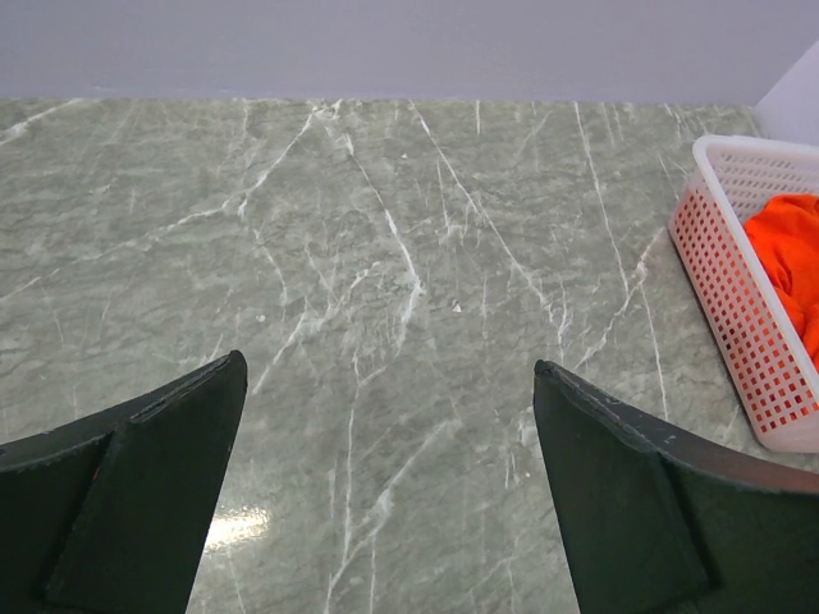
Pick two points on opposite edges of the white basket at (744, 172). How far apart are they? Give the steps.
Physical size ≈ 28.5 cm
Opposite edges: (744, 137), (744, 406)
Size in the image = 406 − 137 = 269 px
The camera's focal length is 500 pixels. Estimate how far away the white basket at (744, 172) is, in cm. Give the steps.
Depth = focal length × physical size ÷ size in the image = 500 × 28.5 ÷ 269 = 53.0 cm
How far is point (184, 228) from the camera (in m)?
0.448
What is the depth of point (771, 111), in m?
0.783
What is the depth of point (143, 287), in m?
0.412
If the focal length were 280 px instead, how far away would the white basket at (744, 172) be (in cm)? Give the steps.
Depth = focal length × physical size ÷ size in the image = 280 × 28.5 ÷ 269 = 29.7 cm
